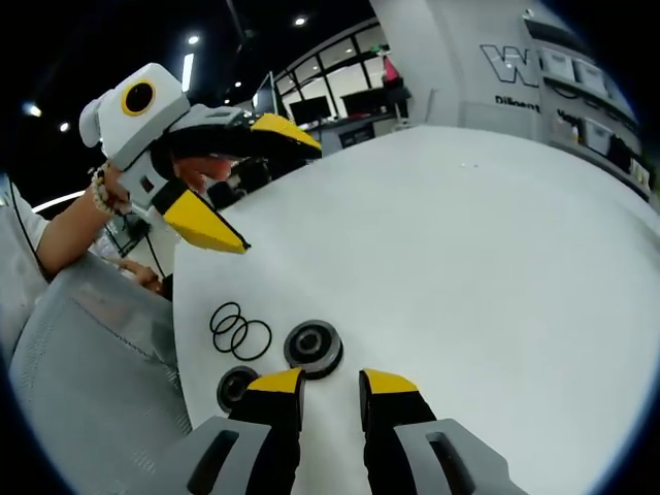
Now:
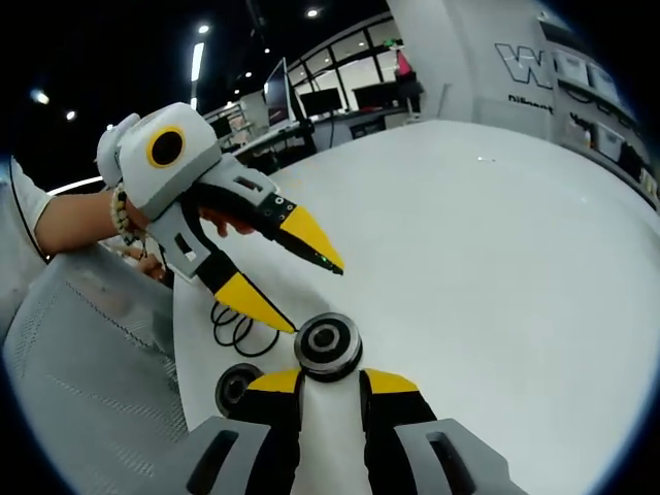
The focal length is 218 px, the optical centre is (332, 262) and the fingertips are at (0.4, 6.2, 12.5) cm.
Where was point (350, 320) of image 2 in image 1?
[332, 326]
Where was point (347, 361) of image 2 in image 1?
[329, 360]
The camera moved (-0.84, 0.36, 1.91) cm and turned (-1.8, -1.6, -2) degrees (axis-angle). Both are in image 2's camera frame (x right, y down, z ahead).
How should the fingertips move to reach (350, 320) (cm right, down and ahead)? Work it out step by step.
In image 1: (332, 326)
Lens distortion: small
With the camera's turn undone = (332, 326) rotated by (1.8, 1.6, 2) degrees = (336, 319)
Disparity in x = 336 - 350 = -14 px
Pixels from centre = 336 - 332 = 4 px
Depth = (focal length · move right - pixels from centre · move ahead) / disparity = (218 · (-0.84) - 4 · 1.91) / (-14) = (-183.12 - 7.64) / (-14) = -190.76 / (-14) = 13.6 cm
Right of the camera = (x - centre x) · depth / focal length = (350 - 332) · 13.6 / 218 = 1.1 cm
Down from the camera = (y - centre y) · depth / focal length = (320 - 262) · 13.6 / 218 = 3.6 cm
From the fingertips = (right, down, depth) - fingertips = (1.1, 3.6, 13.6) - (0.4, 6.2, 12.5) = (0.7, -2.6, 1.1) cm
Between the fingers? no
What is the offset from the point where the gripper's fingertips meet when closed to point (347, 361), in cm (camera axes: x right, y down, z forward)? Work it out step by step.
In image 1: (329, 360)
Lens distortion: too large to triangulate
Depth ≈ 11.5 cm
Right of the camera ≈ 0.8 cm
Down from the camera ≈ 5.6 cm
From the fingertips = (right, down, depth) - fingertips = (0.8, 5.6, 11.5) - (0.4, 6.2, 12.5) = (0.4, -0.6, -1.0) cm
Between the fingers? yes
